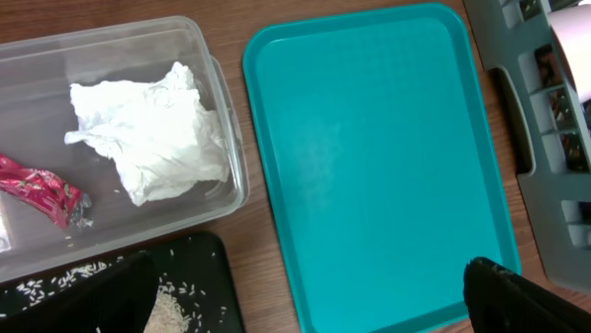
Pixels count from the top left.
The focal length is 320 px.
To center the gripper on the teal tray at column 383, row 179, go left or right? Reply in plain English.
The lateral correction needed for the teal tray at column 383, row 179 is to the right.
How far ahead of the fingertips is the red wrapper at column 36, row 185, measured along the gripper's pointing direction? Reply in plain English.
The fingertips would draw level with the red wrapper at column 36, row 185 after a forward move of 20.5 cm.
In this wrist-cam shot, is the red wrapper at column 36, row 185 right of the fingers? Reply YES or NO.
NO
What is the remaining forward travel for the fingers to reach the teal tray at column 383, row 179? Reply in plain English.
The gripper's remaining advance to be level with the teal tray at column 383, row 179 is 29.0 cm.
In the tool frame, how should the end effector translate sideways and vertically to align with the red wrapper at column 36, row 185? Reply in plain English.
To line the gripper up with the red wrapper at column 36, row 185 in its own frame, it should move 28.1 cm to the left and 9.8 cm down.
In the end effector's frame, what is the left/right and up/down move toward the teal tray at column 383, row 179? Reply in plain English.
To center the teal tray at column 383, row 179 on the tool axis, the gripper moves 9.2 cm to the right and 13.9 cm down.
